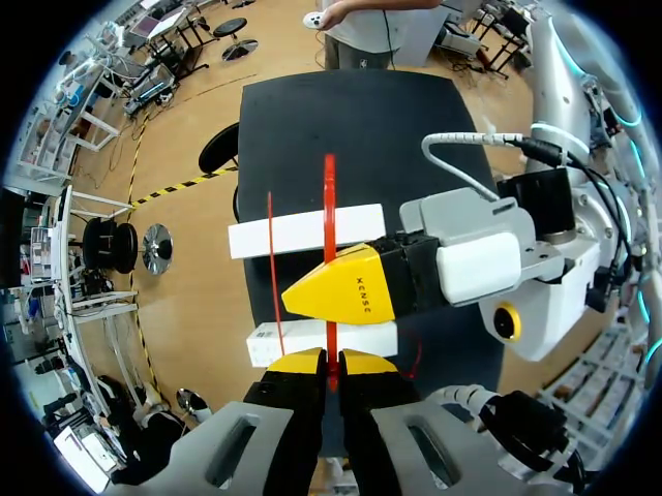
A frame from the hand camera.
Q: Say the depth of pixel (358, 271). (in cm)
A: 7.7 centimeters, roughly.
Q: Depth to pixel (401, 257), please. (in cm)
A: 7.3 centimeters.
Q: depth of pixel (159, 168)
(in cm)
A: Estimated at 123.2 centimeters.
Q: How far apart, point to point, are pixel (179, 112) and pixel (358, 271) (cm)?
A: ~220.4 centimeters
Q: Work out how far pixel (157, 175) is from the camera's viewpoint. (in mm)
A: 1231 millimeters or so.
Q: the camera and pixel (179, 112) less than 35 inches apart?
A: No
